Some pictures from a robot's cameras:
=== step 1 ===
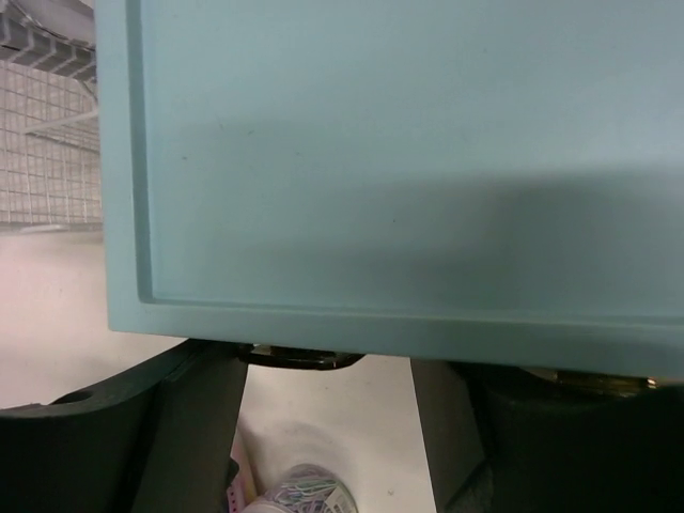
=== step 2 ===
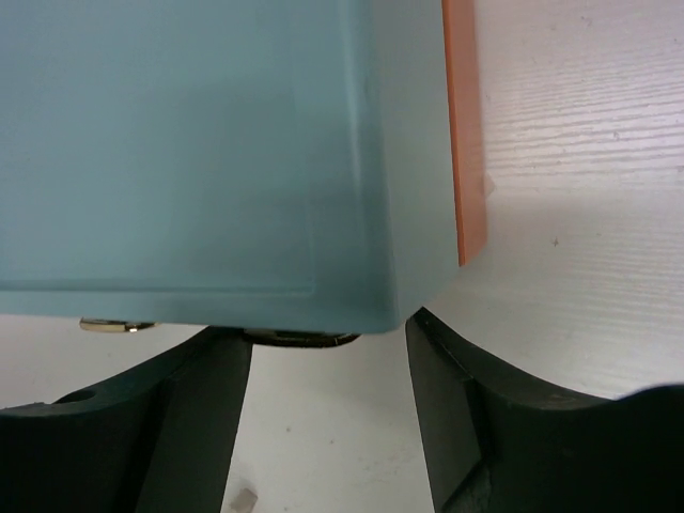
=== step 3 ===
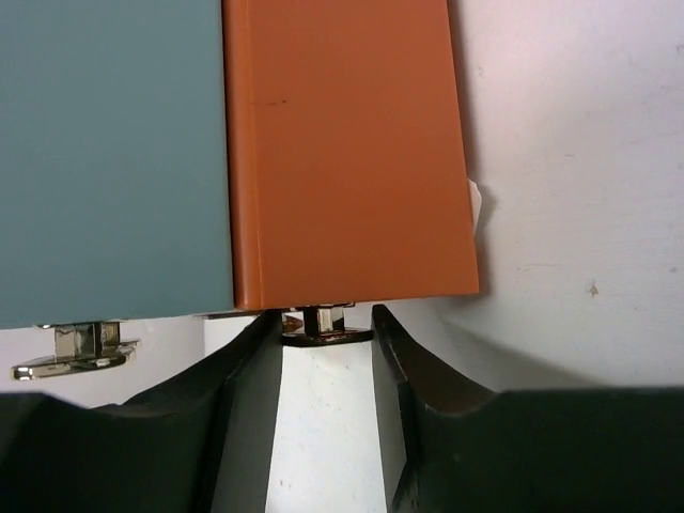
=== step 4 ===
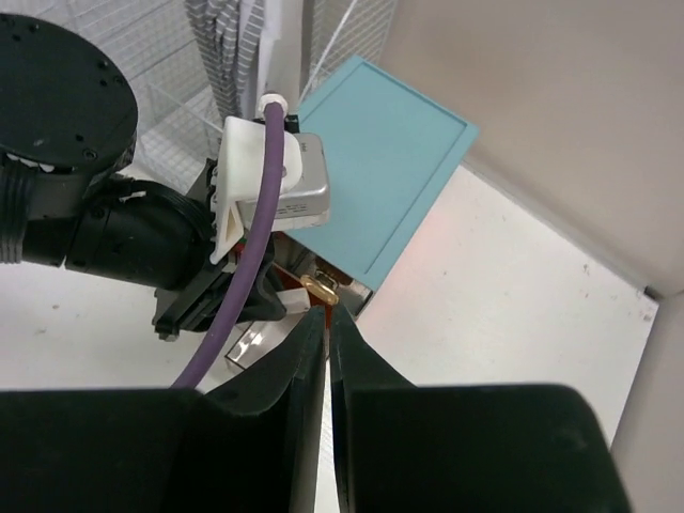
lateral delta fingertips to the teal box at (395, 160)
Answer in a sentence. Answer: In the left-right direction, the teal box at (395, 160) is displaced from the claw by 5.6 cm right.
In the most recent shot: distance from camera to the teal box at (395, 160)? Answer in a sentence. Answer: The distance from the camera to the teal box at (395, 160) is 40.7 cm.
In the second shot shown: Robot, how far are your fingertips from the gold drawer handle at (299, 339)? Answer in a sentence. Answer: The straight-line distance between the gripper tips and the gold drawer handle at (299, 339) is 3.0 cm.
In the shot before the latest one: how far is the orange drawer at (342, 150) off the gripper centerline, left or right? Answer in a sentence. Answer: The arm's lateral step to align the jaws with the orange drawer at (342, 150) is 0.5 cm right.
